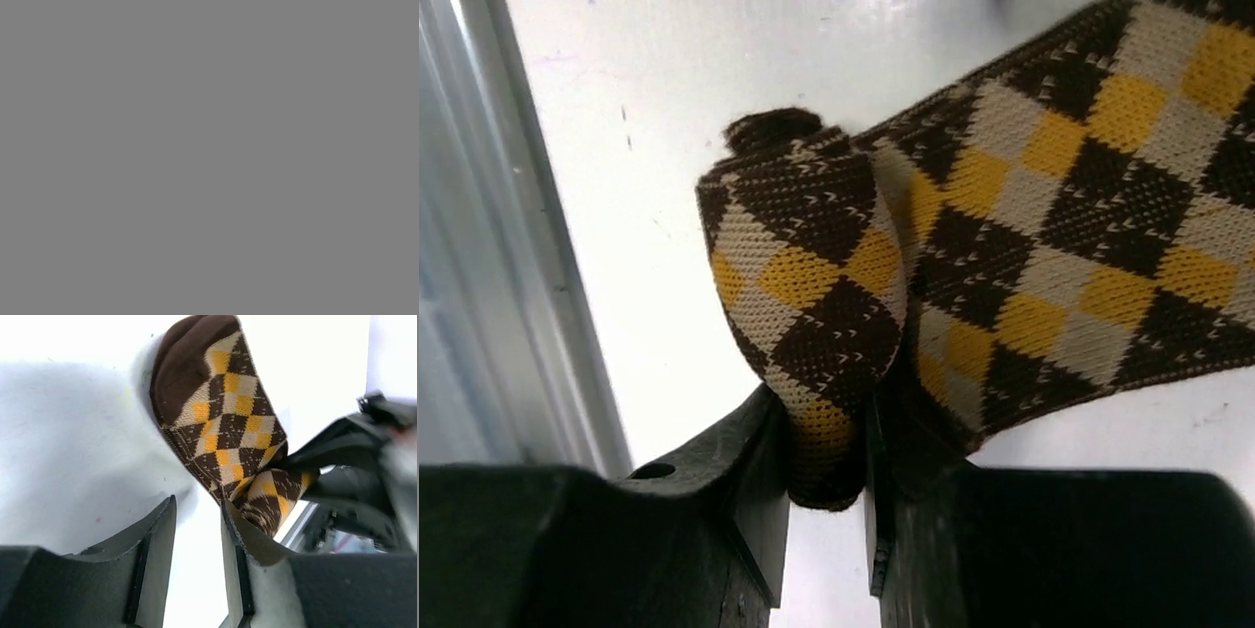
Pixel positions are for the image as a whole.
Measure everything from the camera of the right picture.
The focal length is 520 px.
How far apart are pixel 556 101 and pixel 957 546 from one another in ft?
0.567

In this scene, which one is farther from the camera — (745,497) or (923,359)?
(923,359)

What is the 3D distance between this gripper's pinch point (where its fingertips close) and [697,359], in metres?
0.054

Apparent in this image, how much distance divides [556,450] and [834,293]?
189mm

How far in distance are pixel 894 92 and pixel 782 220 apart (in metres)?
0.050

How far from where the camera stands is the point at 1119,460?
140mm

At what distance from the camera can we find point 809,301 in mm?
101

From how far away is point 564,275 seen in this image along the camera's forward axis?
0.184 meters

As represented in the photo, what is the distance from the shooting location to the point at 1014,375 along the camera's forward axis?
110mm

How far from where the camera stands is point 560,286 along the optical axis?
186 millimetres

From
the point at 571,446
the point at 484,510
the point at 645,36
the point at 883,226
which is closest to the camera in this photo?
the point at 484,510

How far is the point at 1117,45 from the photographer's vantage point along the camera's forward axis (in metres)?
0.095

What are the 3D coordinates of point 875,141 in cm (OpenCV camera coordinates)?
(0.6, -3.8, 11.4)

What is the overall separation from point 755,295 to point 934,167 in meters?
0.047

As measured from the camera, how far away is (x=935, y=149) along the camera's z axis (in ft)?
0.360

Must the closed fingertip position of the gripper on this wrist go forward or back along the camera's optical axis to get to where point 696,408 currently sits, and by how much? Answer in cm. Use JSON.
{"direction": "forward", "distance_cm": 3.8}

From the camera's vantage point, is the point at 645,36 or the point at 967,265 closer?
the point at 967,265

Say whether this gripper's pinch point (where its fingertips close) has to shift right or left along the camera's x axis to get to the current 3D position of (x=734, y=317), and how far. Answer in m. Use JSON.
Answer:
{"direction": "left", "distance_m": 0.018}

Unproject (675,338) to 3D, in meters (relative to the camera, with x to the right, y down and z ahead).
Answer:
(-0.059, 0.009, 0.177)

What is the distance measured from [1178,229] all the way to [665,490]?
10.5 centimetres

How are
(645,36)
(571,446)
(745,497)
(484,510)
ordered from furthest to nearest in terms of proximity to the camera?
(571,446)
(645,36)
(745,497)
(484,510)

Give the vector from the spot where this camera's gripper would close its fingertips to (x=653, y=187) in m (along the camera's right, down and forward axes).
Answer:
(-0.054, -0.056, 0.007)

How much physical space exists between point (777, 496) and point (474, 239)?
0.525 ft

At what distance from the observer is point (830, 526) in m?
0.189

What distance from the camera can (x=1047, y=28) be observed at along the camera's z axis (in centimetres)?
10.6

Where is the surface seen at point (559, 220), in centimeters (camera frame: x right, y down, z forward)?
(-9.8, -3.1, 17.4)

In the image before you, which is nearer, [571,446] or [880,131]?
[880,131]
